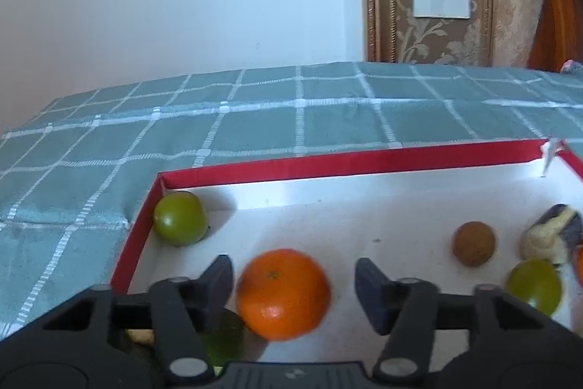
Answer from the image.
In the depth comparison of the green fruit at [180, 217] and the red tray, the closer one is the green fruit.
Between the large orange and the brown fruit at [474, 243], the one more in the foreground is the large orange.
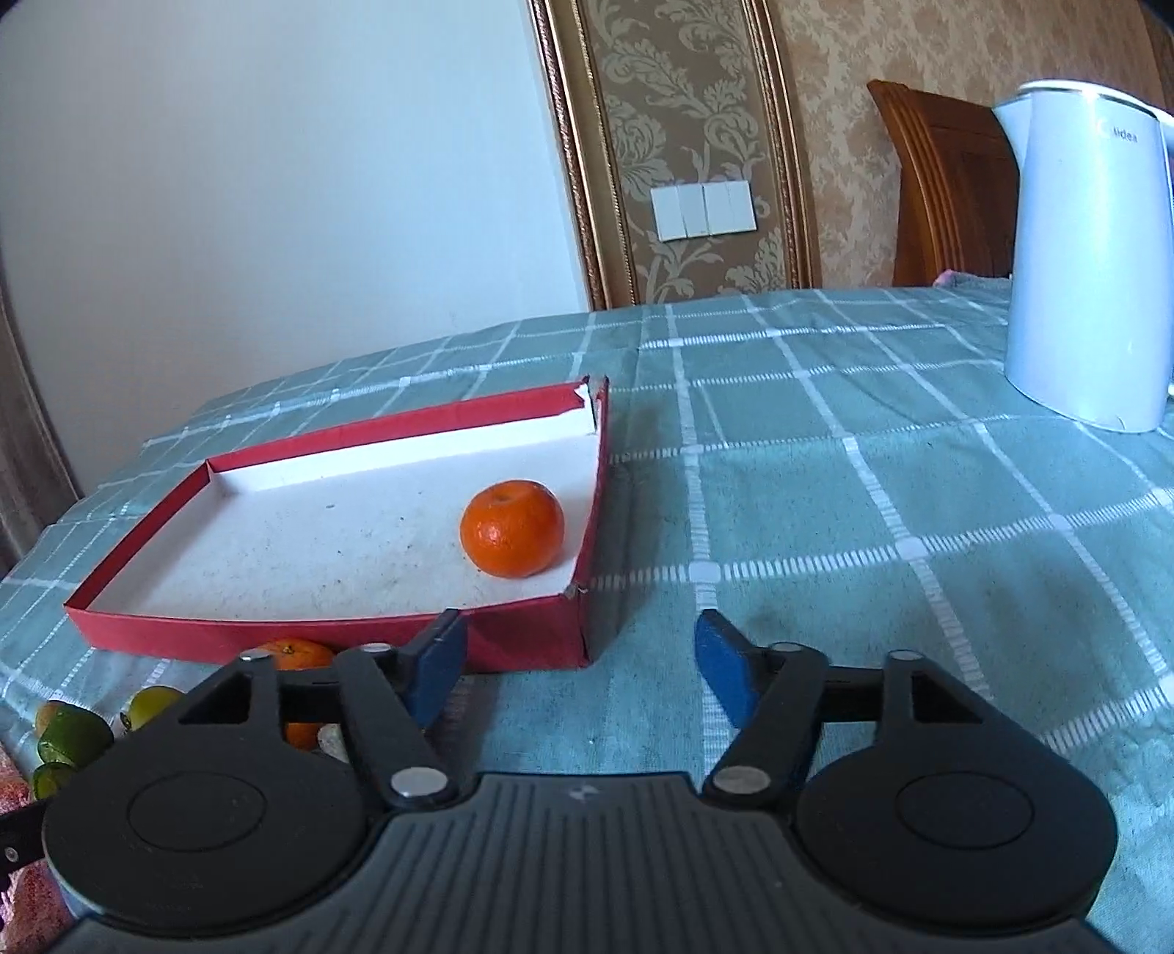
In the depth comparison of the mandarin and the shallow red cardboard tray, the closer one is the shallow red cardboard tray.
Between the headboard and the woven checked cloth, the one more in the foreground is the woven checked cloth.
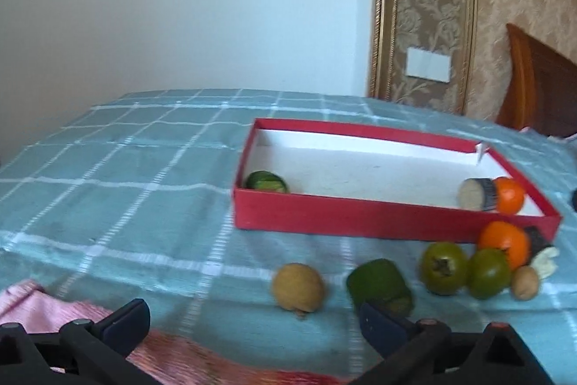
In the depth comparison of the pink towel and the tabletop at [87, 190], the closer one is the pink towel.
